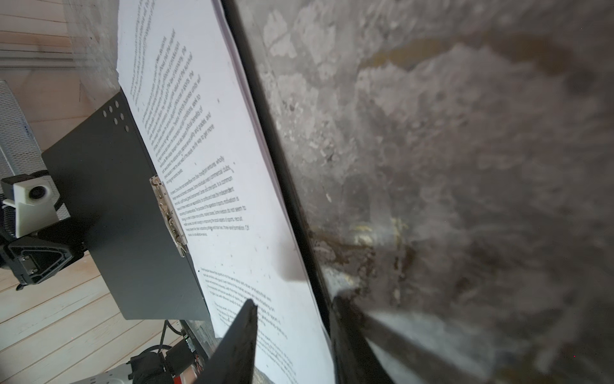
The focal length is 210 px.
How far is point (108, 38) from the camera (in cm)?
22.4
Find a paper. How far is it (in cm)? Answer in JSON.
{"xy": [182, 76], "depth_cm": 11.3}
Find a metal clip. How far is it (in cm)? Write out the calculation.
Location: (171, 220)
Edges: (153, 177), (185, 253)
Apparent size = √((185 − 153)² + (253 − 177)²) = 82 px
Real size ≈ 8.8 cm
Depth = focal length × real size / apparent size = 210 × 8.8 / 82 = 22.5 cm
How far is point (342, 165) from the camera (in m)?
0.070
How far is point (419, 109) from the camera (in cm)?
5.0
